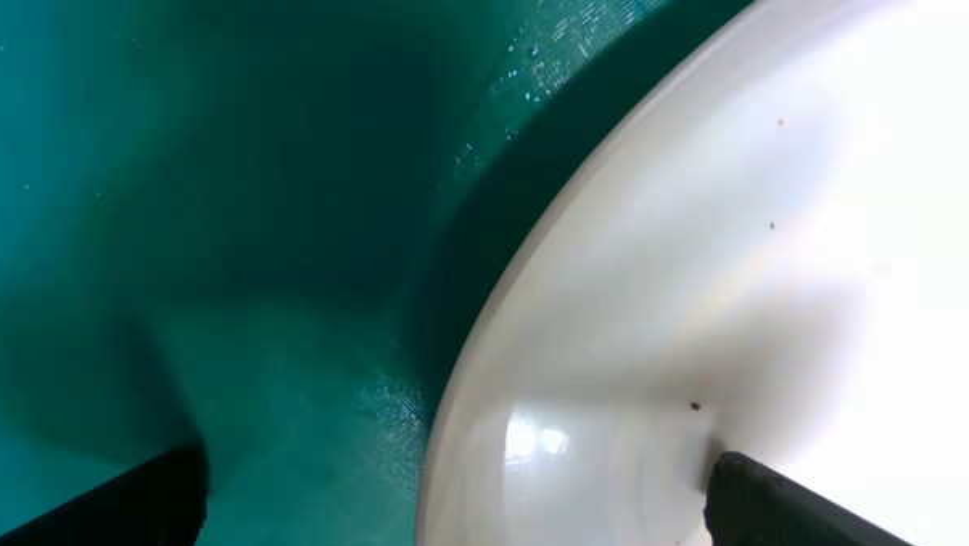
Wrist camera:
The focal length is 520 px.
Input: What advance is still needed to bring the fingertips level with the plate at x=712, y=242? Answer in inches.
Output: 0.5
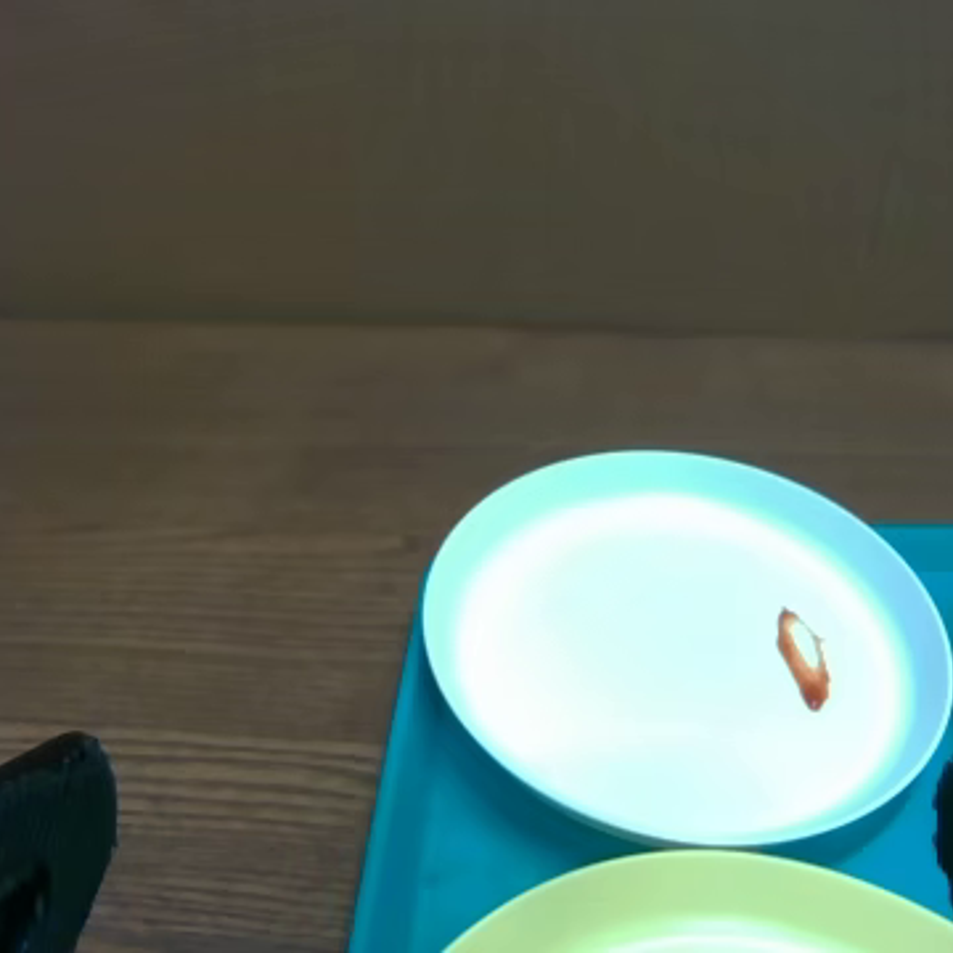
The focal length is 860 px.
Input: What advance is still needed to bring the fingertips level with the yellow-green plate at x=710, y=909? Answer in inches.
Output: 3.4
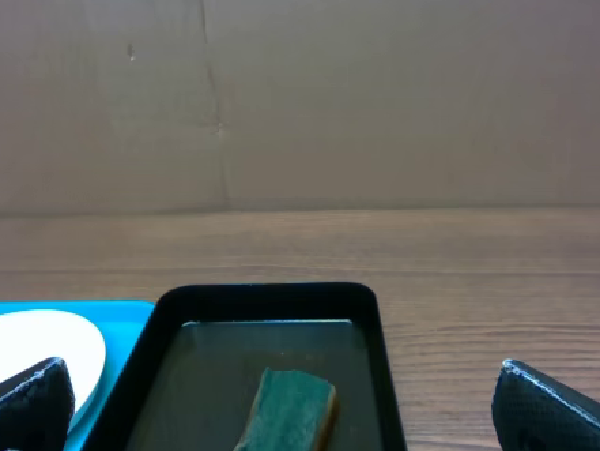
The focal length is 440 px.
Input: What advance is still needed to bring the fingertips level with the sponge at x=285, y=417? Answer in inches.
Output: 5.1
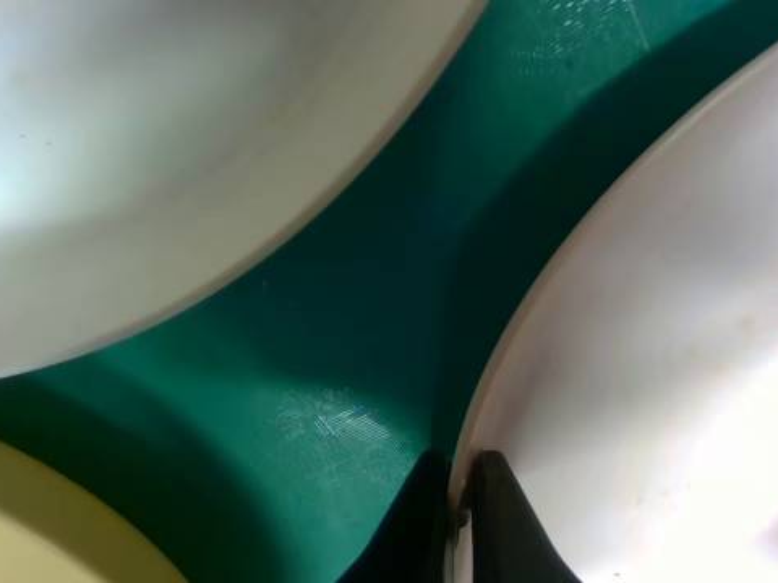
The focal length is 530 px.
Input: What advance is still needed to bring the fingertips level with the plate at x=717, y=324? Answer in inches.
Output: 0.3
